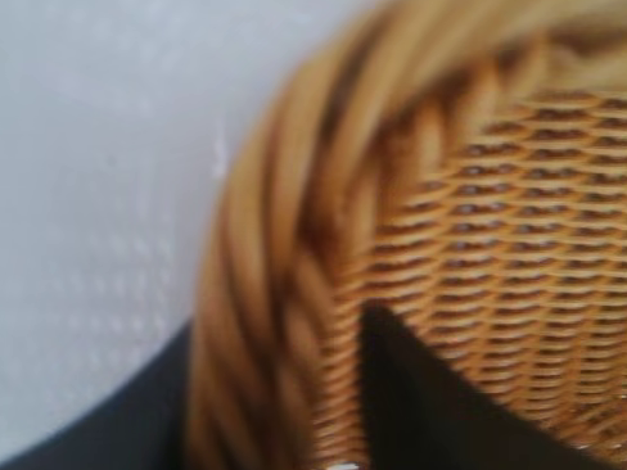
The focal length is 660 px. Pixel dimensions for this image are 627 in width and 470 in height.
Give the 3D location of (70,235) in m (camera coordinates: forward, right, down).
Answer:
(0.155, -0.057, 0.000)

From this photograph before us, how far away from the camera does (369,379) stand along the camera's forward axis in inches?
4.38

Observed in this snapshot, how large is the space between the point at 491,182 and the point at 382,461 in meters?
0.095

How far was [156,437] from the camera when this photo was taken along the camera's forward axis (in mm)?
76

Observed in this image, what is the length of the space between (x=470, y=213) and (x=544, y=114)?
32mm

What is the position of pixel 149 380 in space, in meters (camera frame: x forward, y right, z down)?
(0.092, -0.023, 0.020)

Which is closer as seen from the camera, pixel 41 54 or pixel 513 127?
pixel 41 54

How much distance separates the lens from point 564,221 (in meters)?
0.188

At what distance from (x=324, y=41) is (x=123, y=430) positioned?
0.108 metres

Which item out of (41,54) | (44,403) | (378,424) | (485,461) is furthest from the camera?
(44,403)

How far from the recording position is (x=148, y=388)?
0.293 ft

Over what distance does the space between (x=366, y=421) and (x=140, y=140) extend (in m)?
0.081

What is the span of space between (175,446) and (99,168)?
8.9 centimetres

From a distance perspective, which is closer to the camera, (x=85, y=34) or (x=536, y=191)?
(x=85, y=34)

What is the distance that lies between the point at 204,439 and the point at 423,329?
0.097m

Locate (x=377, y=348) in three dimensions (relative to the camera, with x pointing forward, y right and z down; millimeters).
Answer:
(104, 10, 18)

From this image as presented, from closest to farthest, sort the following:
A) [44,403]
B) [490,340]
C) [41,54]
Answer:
[41,54], [44,403], [490,340]

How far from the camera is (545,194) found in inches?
7.23

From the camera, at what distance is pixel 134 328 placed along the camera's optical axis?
17.2cm

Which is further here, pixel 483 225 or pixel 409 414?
pixel 483 225

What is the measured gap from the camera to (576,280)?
0.643 feet

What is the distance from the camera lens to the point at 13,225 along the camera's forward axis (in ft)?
0.488

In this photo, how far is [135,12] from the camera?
139 millimetres
